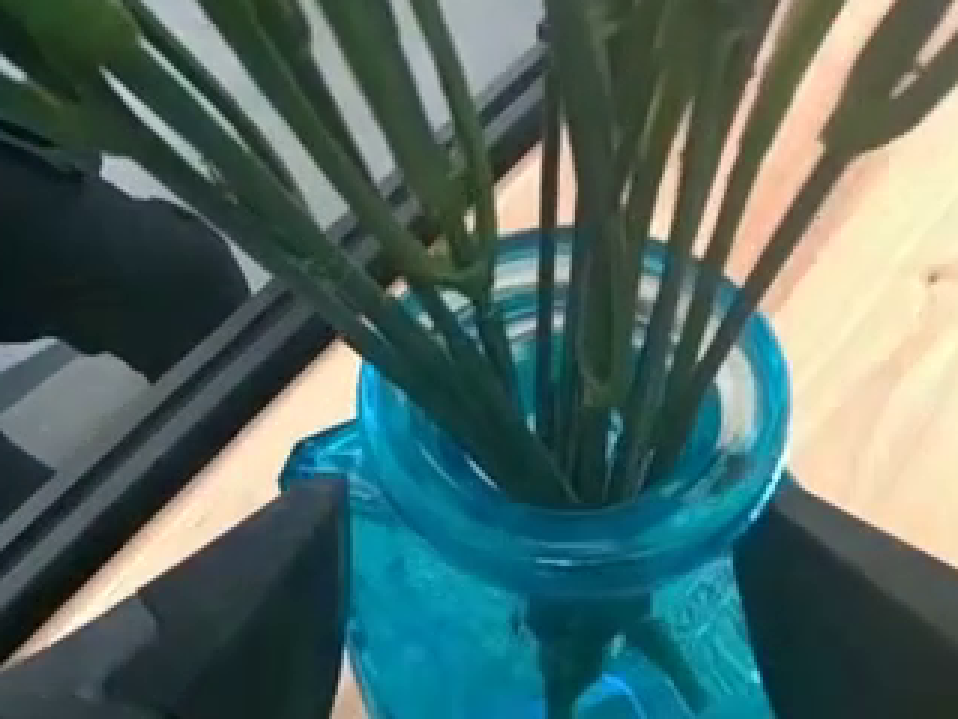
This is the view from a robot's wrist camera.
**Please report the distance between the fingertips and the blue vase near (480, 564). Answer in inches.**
0.5 inches

